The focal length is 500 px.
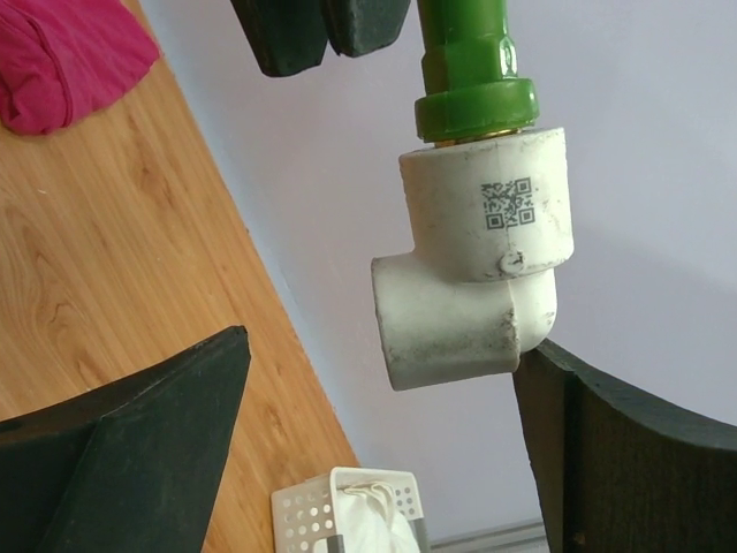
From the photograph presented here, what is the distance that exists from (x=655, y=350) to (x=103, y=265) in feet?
2.31

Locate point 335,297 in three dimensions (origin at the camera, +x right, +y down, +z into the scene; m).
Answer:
(-0.047, 0.032, 0.749)

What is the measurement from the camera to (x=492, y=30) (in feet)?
0.30

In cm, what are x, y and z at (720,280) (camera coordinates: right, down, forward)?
(48.4, 0.5, 64.7)

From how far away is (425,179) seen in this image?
95 millimetres

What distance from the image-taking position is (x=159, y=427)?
0.10 meters

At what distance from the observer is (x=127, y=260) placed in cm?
46.9

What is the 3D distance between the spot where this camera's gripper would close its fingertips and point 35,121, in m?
0.39

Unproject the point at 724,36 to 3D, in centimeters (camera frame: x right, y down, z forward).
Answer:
(42.8, -28.9, 56.2)

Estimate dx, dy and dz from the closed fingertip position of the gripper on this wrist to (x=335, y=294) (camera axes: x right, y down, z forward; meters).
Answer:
(-0.050, 0.008, 0.598)

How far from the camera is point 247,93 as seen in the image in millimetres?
679

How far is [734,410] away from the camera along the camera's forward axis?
69.9 cm

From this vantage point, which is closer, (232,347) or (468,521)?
(232,347)

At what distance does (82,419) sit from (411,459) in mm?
794

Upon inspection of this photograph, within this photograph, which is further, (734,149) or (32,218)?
(734,149)

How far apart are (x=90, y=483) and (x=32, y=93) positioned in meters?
0.42

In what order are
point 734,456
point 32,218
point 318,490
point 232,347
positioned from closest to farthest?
point 734,456 → point 232,347 → point 32,218 → point 318,490

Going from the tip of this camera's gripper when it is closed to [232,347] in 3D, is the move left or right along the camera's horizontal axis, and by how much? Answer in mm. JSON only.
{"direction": "left", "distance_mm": 39}

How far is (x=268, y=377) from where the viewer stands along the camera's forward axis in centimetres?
63.2

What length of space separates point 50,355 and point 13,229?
0.315 ft

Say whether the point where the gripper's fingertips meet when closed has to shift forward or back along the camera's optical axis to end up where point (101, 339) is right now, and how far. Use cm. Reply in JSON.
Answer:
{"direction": "forward", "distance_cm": 26.5}

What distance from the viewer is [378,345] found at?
2.503ft

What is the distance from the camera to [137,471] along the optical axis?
0.290 feet

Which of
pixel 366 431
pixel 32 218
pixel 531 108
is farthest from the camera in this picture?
pixel 366 431

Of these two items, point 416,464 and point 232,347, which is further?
point 416,464

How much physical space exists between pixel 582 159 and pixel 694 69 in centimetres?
16.5
